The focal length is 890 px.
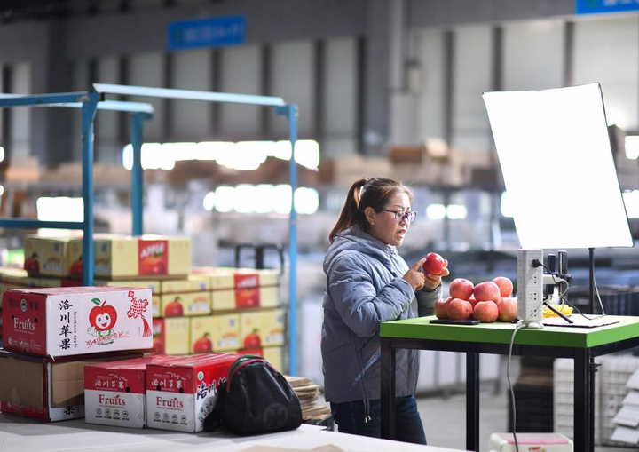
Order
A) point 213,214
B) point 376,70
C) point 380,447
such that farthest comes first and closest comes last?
point 376,70 → point 213,214 → point 380,447

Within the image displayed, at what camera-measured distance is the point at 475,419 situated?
147 inches

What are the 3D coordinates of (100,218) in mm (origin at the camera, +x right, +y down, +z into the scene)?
(-2605, -85, 10570)

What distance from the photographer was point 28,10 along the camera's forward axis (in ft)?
71.5

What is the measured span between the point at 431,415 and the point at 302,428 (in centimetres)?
445

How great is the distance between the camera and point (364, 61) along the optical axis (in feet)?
58.1

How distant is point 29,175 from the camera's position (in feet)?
42.2

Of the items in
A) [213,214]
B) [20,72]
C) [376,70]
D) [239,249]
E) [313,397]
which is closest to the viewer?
[313,397]

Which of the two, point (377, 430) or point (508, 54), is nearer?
point (377, 430)

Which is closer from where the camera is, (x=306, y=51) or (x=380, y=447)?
(x=380, y=447)

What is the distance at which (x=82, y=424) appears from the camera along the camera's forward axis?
3.45 m

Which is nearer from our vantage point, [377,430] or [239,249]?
[377,430]

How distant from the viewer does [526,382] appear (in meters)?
6.49

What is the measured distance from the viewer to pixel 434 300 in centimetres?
374

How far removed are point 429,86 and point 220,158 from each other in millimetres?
4977

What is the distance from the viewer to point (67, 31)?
2164cm

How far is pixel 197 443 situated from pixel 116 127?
19.2 meters

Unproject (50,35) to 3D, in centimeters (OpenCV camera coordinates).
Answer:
(-650, -460, 2142)

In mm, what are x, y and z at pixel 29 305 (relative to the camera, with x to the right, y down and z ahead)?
(-1174, 320, 3596)

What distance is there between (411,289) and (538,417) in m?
3.37

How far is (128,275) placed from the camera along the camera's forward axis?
5480 mm

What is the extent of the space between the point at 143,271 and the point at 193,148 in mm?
14612

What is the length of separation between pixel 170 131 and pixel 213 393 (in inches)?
692
